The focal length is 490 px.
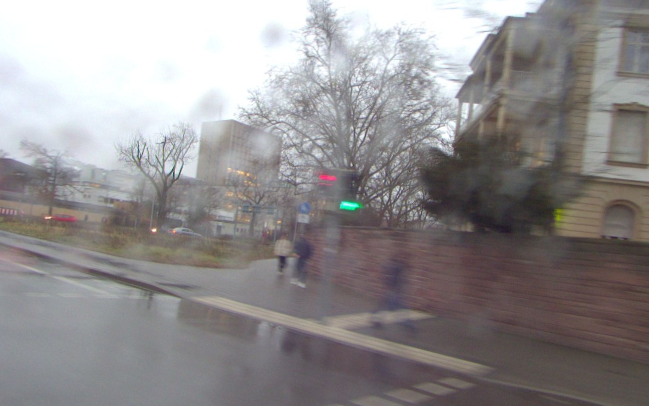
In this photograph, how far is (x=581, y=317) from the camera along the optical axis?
35.6 feet

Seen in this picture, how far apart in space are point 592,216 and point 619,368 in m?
18.1

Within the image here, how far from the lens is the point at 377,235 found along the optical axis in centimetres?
1681

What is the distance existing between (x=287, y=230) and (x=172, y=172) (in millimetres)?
25186

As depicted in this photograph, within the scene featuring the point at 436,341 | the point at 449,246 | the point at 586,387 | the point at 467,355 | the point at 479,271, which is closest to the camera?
the point at 586,387

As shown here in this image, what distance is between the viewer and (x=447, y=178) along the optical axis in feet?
37.8

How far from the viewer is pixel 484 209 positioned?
12.0m

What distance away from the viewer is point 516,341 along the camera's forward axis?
10662 mm

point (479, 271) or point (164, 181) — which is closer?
point (479, 271)

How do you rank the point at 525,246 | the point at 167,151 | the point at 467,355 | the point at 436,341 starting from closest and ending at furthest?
the point at 467,355
the point at 436,341
the point at 525,246
the point at 167,151

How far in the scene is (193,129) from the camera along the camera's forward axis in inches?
1875

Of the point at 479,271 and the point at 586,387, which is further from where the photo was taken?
the point at 479,271

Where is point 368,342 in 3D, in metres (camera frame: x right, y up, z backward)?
(0.80, -2.48, -8.99)

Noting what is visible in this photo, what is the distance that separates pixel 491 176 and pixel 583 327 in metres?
3.78

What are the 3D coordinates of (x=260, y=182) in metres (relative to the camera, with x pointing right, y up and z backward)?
(-5.37, 1.57, -41.27)

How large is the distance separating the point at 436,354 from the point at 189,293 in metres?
6.50

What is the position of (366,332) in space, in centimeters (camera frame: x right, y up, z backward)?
(86, -254, -991)

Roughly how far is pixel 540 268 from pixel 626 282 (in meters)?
1.79

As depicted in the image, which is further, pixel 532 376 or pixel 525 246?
pixel 525 246

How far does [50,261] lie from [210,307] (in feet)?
27.7

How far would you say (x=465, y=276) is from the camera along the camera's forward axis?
43.3 feet

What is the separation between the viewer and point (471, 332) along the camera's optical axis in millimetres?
11290

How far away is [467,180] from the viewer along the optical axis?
37.6 ft
